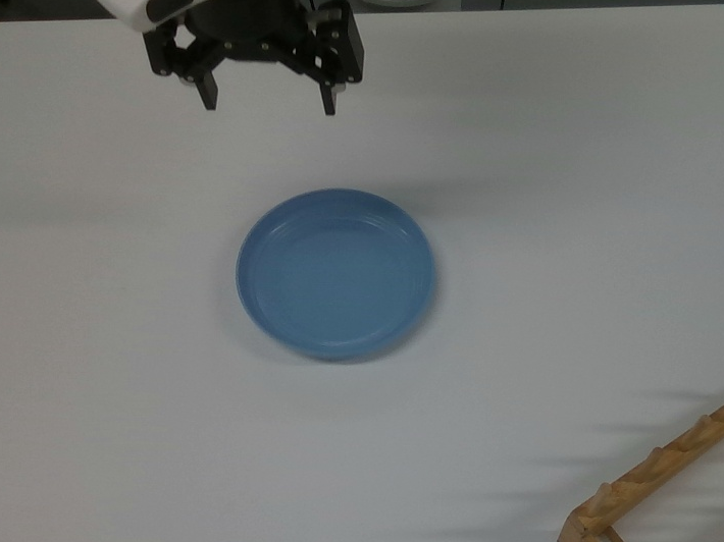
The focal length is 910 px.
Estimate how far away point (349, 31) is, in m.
0.645
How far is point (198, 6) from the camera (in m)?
0.572
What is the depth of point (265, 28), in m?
0.593
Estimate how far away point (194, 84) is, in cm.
68.7
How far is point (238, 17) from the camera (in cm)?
57.6
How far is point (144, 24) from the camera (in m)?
0.524
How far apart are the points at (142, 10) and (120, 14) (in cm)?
1.2
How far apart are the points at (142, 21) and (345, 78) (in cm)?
17.6
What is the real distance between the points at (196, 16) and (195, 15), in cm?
0.1
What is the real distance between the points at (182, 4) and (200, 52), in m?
0.124
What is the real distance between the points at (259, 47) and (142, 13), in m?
0.119
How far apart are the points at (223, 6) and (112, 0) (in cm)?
7.5
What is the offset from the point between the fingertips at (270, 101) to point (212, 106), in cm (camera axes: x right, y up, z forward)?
-4.3, -0.7, -0.9
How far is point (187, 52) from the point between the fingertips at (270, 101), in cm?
7.3
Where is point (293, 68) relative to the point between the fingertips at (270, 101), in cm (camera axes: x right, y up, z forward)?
3.1, 0.5, -6.6
